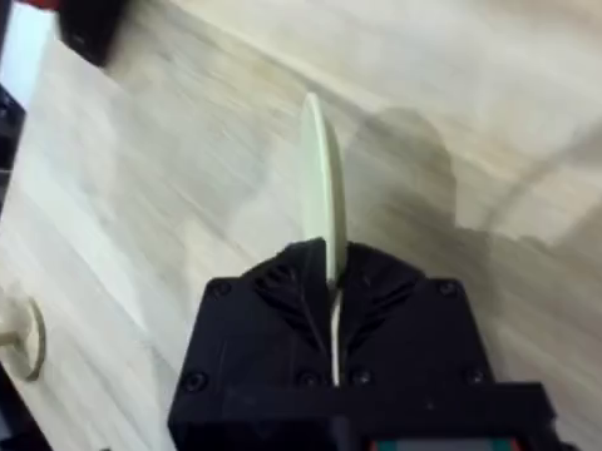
closer one? point (117,399) / the cream-green plate near (321,176)
The cream-green plate near (321,176).
From where this photo was taken, how far away is point (541,155), in millimetres?
231 mm.
What's the depth of point (147,434) in this frame, in millimetres?
442 mm.
Depth comparison between point (450,367) and point (390,19): which is farther?
Point (390,19).
Point (171,172) and point (36,363): which of them is farther from the lens?
Point (36,363).
